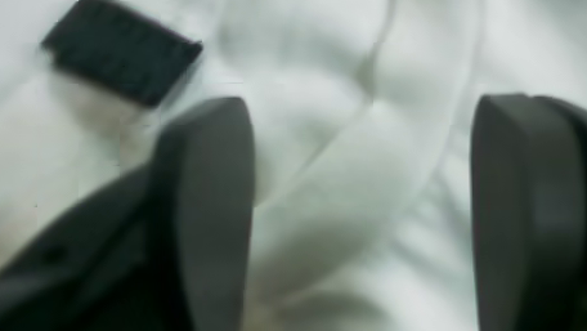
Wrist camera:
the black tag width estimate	3 centimetres.
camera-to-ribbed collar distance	20 centimetres.
